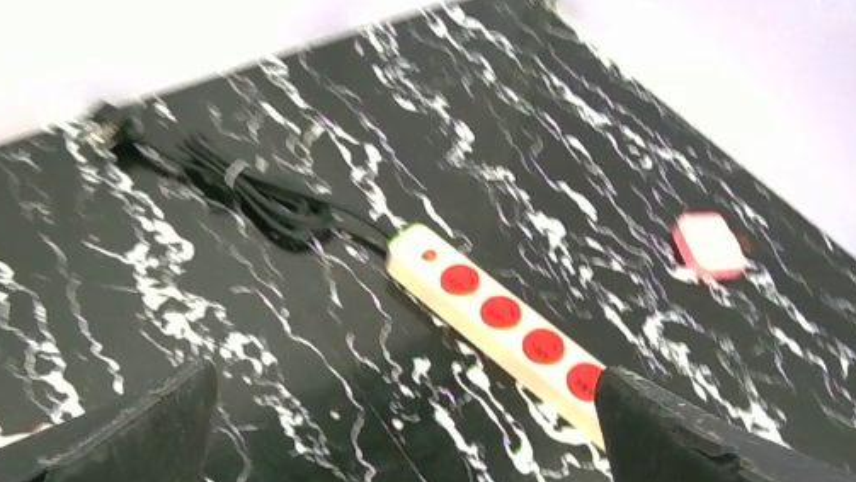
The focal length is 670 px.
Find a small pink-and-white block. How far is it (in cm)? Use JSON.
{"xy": [707, 247], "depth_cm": 64.2}
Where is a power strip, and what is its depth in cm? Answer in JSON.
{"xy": [507, 322], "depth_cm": 54.5}
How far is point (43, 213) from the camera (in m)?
0.59
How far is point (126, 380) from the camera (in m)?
0.51
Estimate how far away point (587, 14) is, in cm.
88.5
